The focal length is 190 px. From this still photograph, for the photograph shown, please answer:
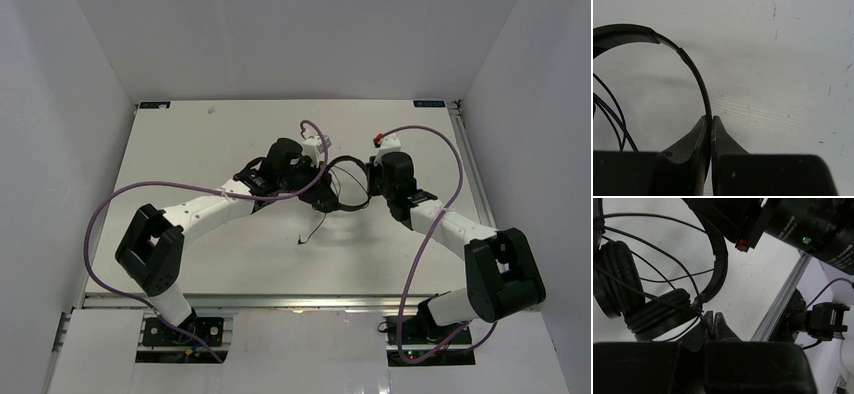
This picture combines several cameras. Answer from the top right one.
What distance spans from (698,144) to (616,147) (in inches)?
7.99

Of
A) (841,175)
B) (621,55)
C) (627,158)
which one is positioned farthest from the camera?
(621,55)

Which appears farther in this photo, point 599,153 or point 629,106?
point 629,106

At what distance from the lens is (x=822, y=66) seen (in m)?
0.254

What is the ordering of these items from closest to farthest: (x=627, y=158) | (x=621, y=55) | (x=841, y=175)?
1. (x=627, y=158)
2. (x=841, y=175)
3. (x=621, y=55)

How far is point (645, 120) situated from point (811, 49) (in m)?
0.246

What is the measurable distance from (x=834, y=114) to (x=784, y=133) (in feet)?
0.233

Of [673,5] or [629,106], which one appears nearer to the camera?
[629,106]

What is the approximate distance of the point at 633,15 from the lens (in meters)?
0.267

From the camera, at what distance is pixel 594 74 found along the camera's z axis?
251mm

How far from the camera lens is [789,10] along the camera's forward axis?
0.267 metres

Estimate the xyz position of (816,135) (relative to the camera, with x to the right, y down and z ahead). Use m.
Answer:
(0.120, 0.048, 0.240)

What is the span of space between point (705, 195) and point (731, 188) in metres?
0.039

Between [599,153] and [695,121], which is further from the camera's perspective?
[695,121]

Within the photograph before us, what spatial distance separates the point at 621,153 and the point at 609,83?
10.29 inches

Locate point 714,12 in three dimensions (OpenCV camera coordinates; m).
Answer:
(-0.013, -0.122, 0.267)

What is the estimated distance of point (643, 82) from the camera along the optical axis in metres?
0.251

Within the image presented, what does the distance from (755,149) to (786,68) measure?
11.5 centimetres

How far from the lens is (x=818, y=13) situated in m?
0.267

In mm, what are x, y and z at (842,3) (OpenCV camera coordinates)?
(170, -136, 269)

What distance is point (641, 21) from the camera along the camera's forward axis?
0.871ft

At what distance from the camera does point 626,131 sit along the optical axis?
22.1 centimetres

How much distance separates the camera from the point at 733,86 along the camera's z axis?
0.821ft
